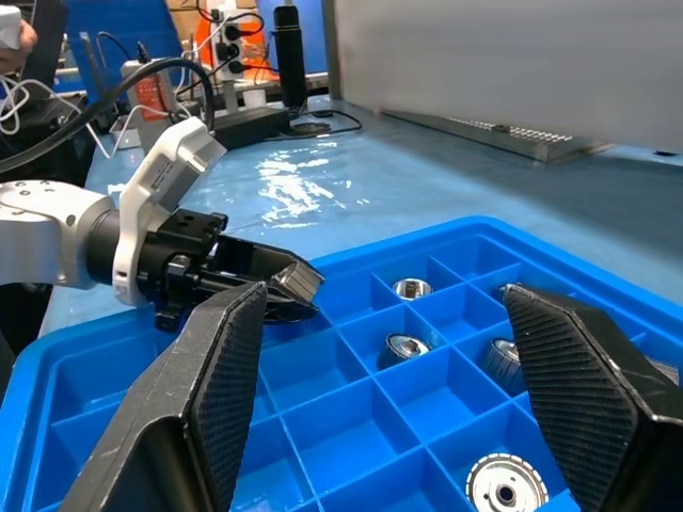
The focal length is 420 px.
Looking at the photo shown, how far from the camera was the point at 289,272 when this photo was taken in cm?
25.3

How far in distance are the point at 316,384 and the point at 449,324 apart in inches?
4.11

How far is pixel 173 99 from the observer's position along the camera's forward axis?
754 mm

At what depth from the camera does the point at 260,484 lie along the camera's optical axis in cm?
20.8

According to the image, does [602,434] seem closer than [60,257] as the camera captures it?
Yes

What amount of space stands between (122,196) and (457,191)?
441mm

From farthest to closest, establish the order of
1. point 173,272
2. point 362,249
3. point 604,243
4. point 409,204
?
1. point 409,204
2. point 604,243
3. point 362,249
4. point 173,272

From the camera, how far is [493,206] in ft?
1.682

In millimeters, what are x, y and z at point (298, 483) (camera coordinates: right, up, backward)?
(-18, -111, -207)

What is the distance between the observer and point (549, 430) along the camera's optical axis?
83mm

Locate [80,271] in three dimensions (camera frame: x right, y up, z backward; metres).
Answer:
(-0.153, -0.006, -0.250)

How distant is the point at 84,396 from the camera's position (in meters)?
0.258

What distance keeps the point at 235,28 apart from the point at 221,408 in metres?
1.024

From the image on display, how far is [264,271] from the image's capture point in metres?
0.268

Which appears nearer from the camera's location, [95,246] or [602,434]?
[602,434]

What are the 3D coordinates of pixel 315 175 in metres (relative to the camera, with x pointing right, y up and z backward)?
(-0.031, 0.134, -0.656)

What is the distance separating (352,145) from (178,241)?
0.608 meters

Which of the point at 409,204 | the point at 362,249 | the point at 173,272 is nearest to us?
the point at 173,272

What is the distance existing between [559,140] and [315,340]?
1.967 feet

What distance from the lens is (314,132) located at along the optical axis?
921 millimetres

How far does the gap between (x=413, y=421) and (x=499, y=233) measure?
17.3 centimetres

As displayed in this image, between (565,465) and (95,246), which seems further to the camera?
(95,246)

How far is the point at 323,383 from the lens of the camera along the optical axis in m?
0.265
